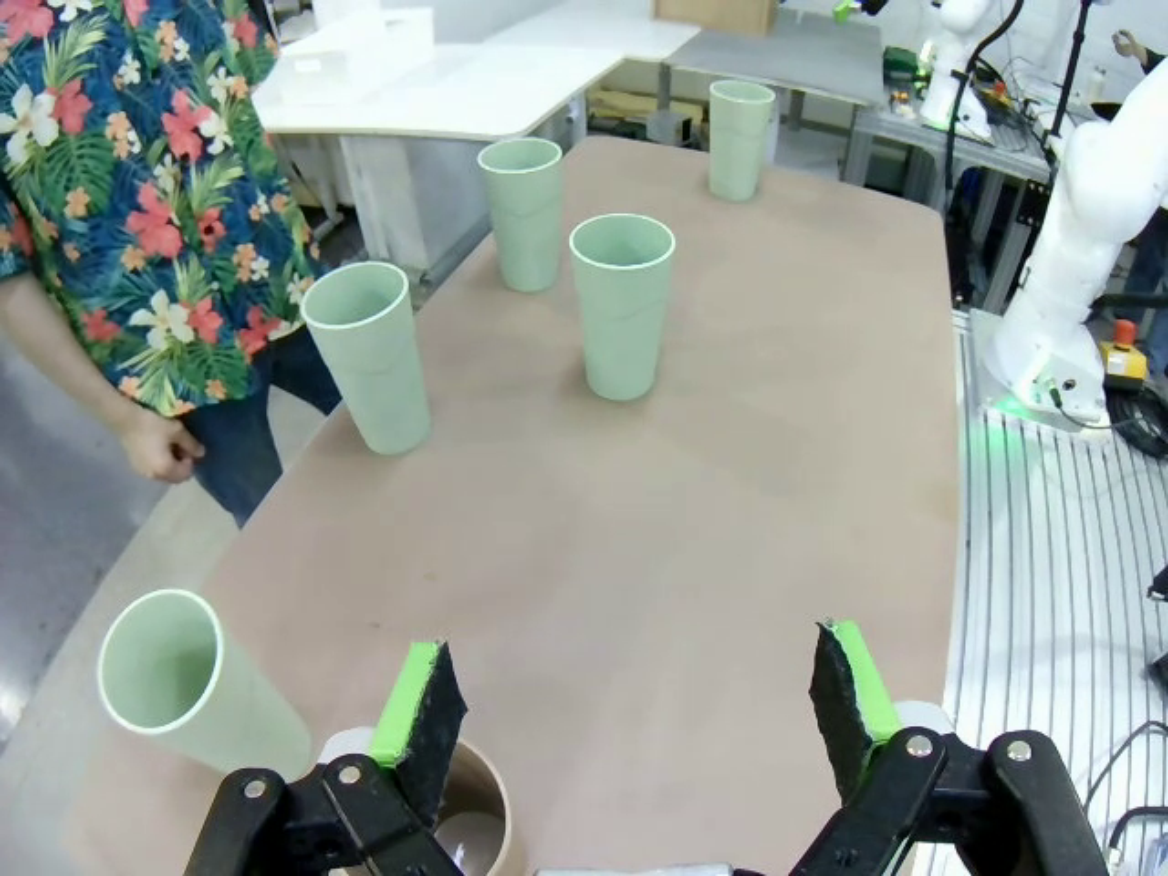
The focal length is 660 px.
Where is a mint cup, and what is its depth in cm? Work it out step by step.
Location: (614, 364)
Edges: (622, 214), (622, 400)
Size in the image = 400 - 214 = 186 px
Real size: about 17.4 cm
Distance = focal length * real size / size in the image = 660 * 17.4 / 186 = 61.7 cm
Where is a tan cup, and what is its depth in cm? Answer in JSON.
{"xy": [477, 820], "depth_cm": 38.3}
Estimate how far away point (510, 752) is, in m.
0.420
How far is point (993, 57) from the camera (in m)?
2.107
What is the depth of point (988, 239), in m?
1.967
